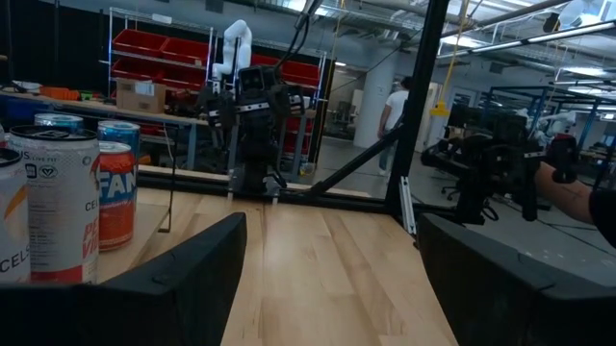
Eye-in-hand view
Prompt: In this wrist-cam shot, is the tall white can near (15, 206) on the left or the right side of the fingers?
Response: left

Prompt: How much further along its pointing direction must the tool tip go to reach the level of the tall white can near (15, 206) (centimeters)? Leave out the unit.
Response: 6.2

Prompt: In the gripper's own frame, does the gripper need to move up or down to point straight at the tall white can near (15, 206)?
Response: down

